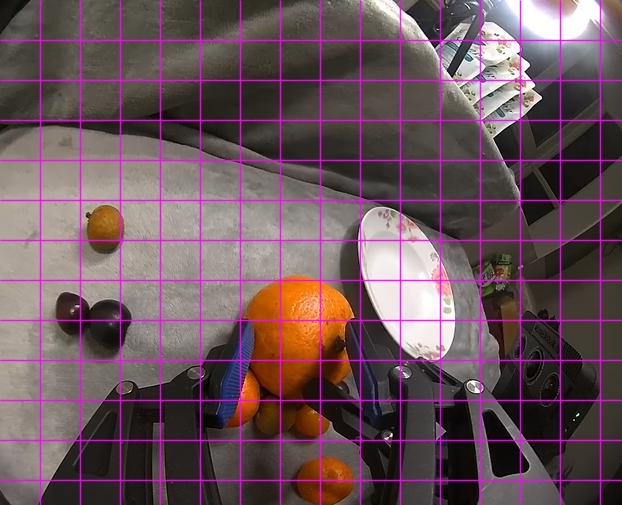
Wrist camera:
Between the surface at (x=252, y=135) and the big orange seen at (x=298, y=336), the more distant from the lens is the surface at (x=252, y=135).
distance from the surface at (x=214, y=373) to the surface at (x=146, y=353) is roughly 7 centimeters
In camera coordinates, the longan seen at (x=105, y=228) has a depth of 11 centimeters.
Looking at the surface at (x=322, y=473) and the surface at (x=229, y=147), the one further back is the surface at (x=229, y=147).
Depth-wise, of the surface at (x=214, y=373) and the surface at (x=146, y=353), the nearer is the surface at (x=214, y=373).
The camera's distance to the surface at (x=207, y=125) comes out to 20 centimeters.
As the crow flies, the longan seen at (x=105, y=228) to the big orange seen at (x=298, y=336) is 13 centimeters.
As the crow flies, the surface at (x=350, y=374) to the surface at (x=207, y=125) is 26 centimeters.
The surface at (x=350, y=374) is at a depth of 19 centimeters.
